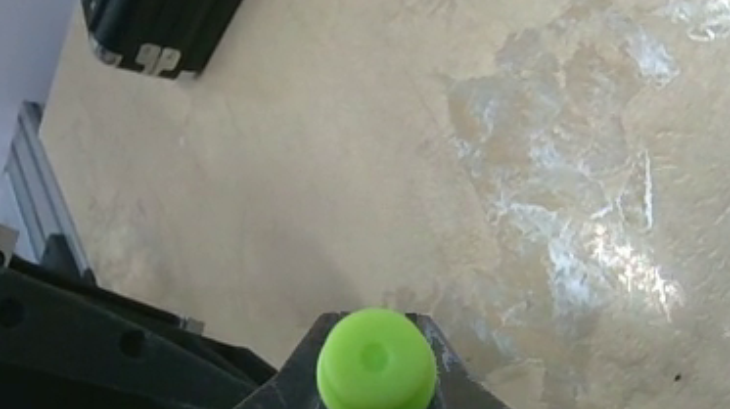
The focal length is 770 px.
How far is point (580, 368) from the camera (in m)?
0.228
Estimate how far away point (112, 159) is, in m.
0.549
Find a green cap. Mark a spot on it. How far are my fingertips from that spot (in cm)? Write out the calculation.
Where the fingertips would meet: pixel (380, 331), depth ~ 14.9 cm
Green cap: pixel (378, 368), depth ~ 8.2 cm
Forward = object depth - fingertip depth = 8.2 - 14.9 = -6.7 cm
Right of the fingertips ~ 0.0 cm
Down from the fingertips ~ -0.4 cm
Distance = sqrt(forward**2 + right**2 + down**2) = sqrt((-6.7)**2 + 0.0**2 + (-0.4)**2) = 6.7 cm
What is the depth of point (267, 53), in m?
0.392
